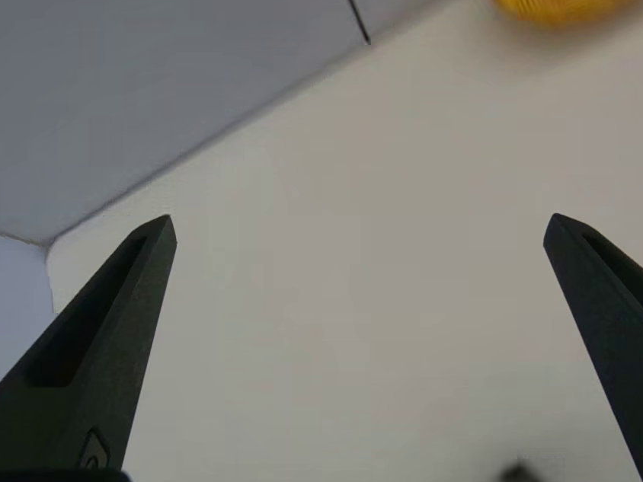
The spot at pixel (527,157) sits 384 mm from the camera.
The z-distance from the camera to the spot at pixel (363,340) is 393 mm.
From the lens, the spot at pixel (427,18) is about 452 mm away.
